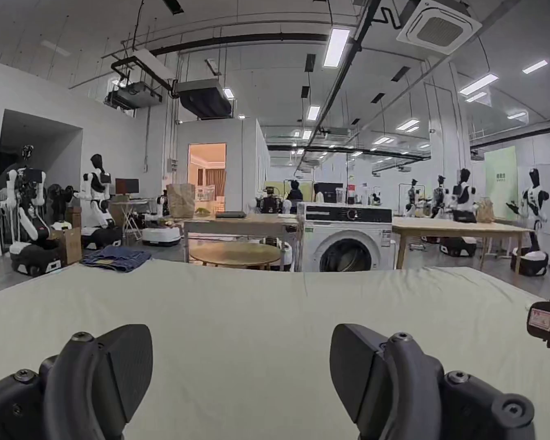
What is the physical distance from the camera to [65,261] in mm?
2006

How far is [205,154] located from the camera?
21.578 ft

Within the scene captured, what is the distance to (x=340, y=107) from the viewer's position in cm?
842.4

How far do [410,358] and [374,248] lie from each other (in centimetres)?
146.9

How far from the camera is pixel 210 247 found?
6.409 feet

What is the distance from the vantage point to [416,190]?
585.6 centimetres

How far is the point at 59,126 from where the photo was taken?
2963 mm

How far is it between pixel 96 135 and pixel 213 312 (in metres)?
5.359

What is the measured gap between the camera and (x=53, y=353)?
0.830ft

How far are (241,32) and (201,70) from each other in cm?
266.7

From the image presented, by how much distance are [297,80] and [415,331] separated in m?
8.672

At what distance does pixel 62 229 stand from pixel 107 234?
81.1 cm

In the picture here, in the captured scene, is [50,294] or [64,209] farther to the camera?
[64,209]

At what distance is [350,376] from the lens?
0.099 meters

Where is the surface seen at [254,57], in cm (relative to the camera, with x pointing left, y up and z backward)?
(42.8, 490.5, -592.8)

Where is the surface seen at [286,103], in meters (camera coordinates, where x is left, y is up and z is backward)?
(-0.556, 4.471, -8.314)

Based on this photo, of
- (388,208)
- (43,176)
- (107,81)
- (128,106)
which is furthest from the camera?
(128,106)

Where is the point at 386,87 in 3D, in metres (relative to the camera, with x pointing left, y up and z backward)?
(-4.362, 4.900, -7.334)

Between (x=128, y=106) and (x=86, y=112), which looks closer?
(x=86, y=112)

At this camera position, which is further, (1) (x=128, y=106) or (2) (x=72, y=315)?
(1) (x=128, y=106)

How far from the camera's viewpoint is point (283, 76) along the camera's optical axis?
707.2 cm

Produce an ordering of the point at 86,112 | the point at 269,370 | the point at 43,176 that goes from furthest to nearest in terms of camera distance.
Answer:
1. the point at 86,112
2. the point at 43,176
3. the point at 269,370

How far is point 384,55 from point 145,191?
789.4 cm
